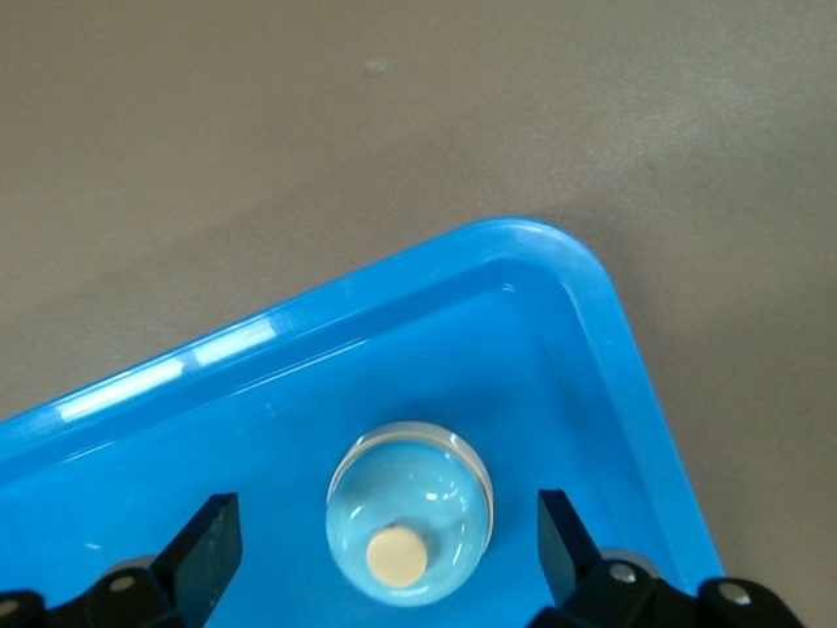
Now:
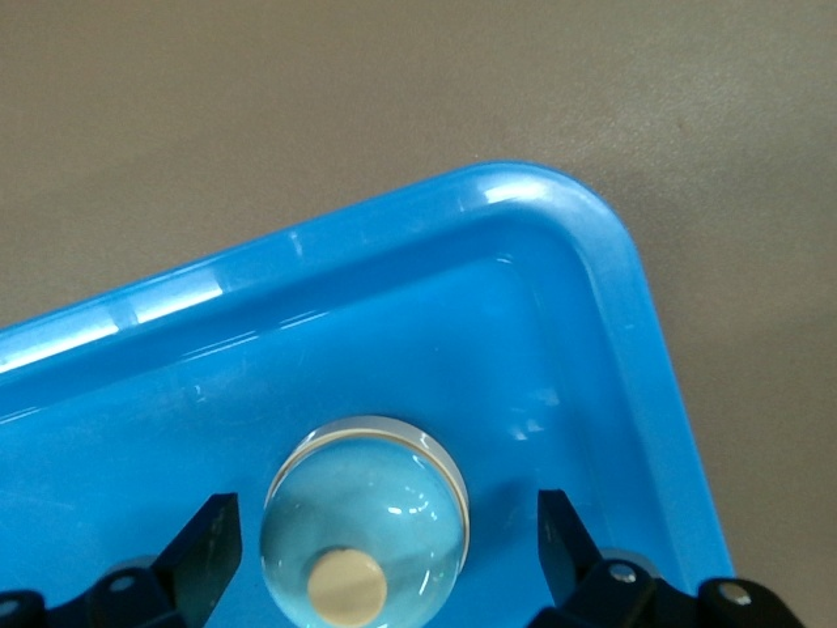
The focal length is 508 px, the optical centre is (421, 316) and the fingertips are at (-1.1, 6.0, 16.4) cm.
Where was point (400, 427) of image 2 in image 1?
[432, 429]
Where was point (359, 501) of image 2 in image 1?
[402, 490]
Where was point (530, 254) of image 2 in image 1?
[527, 287]
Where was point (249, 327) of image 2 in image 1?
[302, 357]
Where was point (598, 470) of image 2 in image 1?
[595, 459]
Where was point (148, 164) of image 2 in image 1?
[218, 228]
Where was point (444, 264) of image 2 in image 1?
[459, 296]
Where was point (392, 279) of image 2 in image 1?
[418, 310]
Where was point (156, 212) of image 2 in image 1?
[227, 266]
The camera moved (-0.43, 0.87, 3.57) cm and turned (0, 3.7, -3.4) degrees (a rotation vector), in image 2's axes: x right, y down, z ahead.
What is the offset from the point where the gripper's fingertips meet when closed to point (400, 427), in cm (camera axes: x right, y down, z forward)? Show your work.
Same point in image 1: (432, 429)
Lens distortion: small
With the camera's turn undone = (432, 429) rotated by (0, -3.7, 3.4) degrees = (392, 429)
Parallax in x = 392 - 400 = -8 px, too small to triangulate
Estimated depth ≈ 15.6 cm
Right of the camera = (x - centre x) * depth / focal length = (400 - 421) * 15.6 / 508 = -0.6 cm
Down from the camera = (y - centre y) * depth / focal length = (427 - 316) * 15.6 / 508 = 3.4 cm
From the fingertips = (right, down, depth) - fingertips = (-0.6, 3.4, 15.6) - (-1.1, 6.0, 16.4) = (0.5, -2.6, -0.8) cm
If I closed now, would that point be between the fingertips? no
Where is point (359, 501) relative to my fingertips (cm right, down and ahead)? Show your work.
Same point in image 1: (402, 490)
Lens distortion: small, but there's too little parallax to triangulate reliably
Estimated depth ≈ 13.1 cm
Right of the camera = (x - centre x) * depth / focal length = (359 - 421) * 13.1 / 508 = -1.6 cm
Down from the camera = (y - centre y) * depth / focal length = (501 - 316) * 13.1 / 508 = 4.8 cm
From the fingertips = (right, down, depth) - fingertips = (-1.6, 4.8, 13.1) - (-1.1, 6.0, 16.4) = (-0.5, -1.2, -3.3) cm
If I closed now, would that point be between the fingertips? maybe
